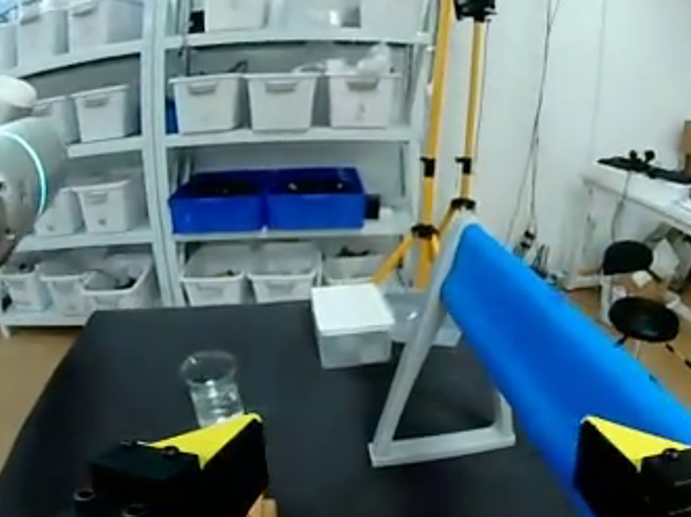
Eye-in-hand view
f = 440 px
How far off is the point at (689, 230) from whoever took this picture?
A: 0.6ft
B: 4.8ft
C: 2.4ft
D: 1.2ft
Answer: B
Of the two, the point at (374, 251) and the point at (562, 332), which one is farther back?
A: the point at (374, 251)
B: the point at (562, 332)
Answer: A
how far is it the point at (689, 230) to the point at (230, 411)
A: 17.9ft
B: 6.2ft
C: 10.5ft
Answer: B
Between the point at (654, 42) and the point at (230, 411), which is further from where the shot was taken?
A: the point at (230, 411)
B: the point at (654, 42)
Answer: B
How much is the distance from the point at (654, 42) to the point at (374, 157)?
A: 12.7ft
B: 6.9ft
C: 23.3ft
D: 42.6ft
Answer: B
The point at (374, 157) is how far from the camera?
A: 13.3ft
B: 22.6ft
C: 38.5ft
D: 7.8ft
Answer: D
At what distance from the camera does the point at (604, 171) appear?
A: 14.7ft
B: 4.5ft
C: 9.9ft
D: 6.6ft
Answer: D
